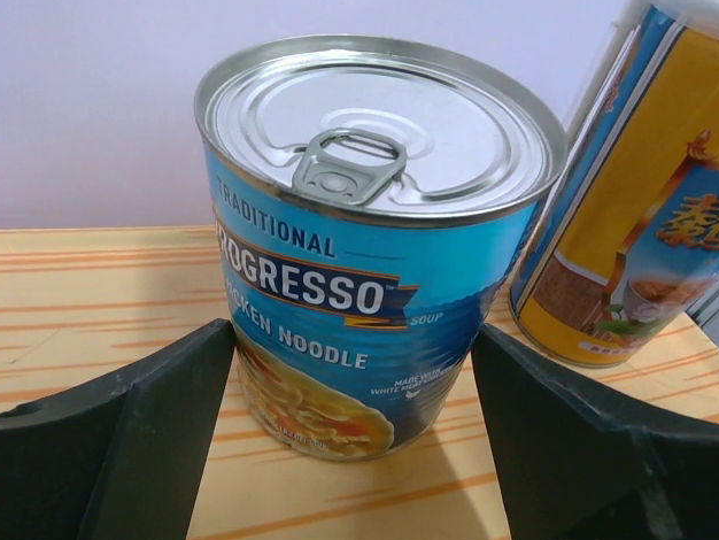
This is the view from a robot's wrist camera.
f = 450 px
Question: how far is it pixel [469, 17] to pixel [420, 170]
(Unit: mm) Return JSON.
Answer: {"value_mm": 266}

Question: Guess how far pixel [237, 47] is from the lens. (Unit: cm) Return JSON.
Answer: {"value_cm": 26.3}

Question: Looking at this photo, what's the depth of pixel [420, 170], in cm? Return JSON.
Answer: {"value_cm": 8.8}

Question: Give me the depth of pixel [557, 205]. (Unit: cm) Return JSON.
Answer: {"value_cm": 17.1}

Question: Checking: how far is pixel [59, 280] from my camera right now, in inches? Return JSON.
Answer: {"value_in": 7.2}

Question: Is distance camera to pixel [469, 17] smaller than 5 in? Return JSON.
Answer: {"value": false}

